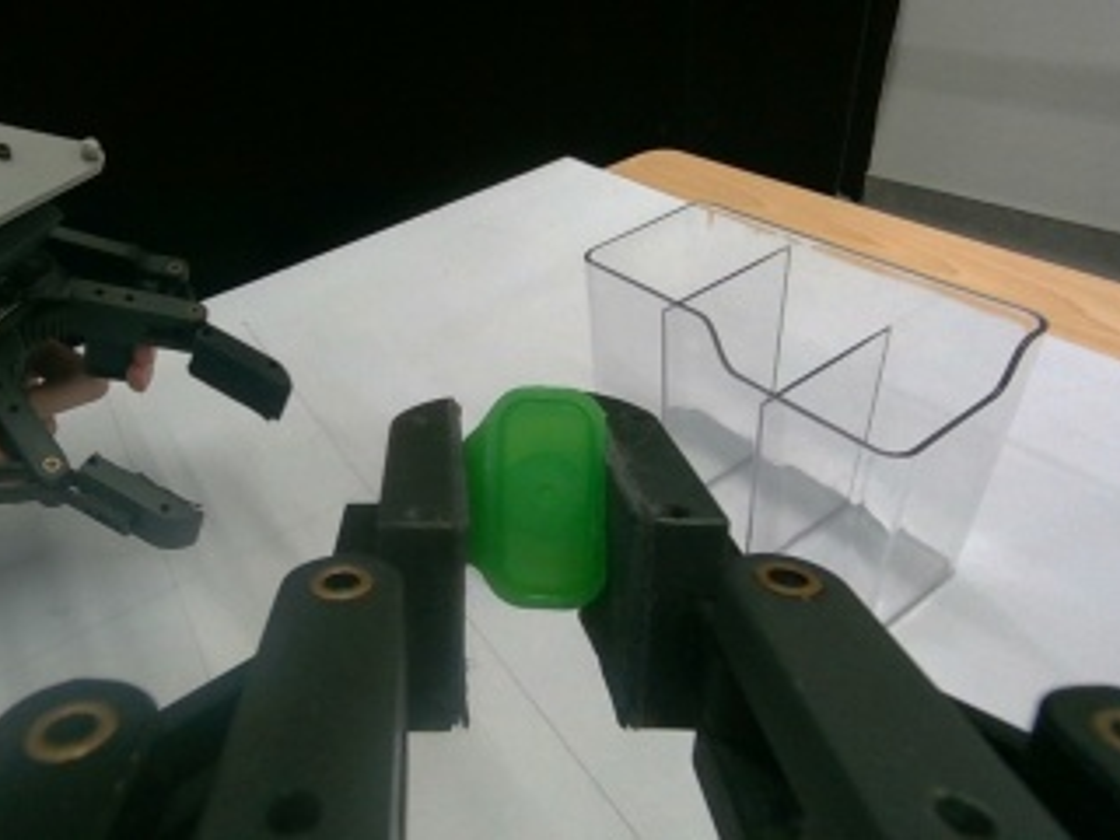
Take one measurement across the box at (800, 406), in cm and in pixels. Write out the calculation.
Real span ≈ 13.1 cm
Endpoints: (594, 329), (987, 477)
Span in pixels = √((987 − 594)² + (477 − 329)²) = 420 px
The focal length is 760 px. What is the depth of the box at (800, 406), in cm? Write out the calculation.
Depth = focal length × real span / span in pixels = 760 × 13.1 / 420 = 23.7 cm
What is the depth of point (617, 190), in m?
0.547
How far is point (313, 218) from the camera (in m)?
1.081
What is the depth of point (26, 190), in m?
0.238
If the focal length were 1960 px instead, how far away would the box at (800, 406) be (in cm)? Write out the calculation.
Depth = focal length × real span / span in pixels = 1960 × 13.1 / 420 = 61.1 cm
